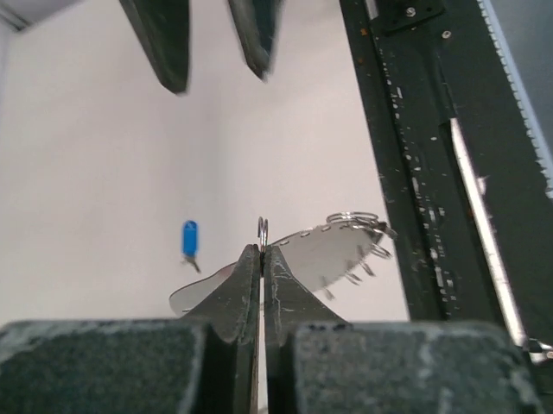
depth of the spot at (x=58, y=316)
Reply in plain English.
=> Roughly 55.0cm.
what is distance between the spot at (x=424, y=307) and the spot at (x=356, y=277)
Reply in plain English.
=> 7.4cm
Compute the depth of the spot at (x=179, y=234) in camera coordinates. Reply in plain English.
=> About 50.9cm.
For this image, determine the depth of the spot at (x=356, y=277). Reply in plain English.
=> Around 41.1cm.
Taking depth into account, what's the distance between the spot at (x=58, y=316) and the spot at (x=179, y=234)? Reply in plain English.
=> Looks like 23.9cm.
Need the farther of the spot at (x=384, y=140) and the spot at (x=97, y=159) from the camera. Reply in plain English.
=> The spot at (x=97, y=159) is farther.
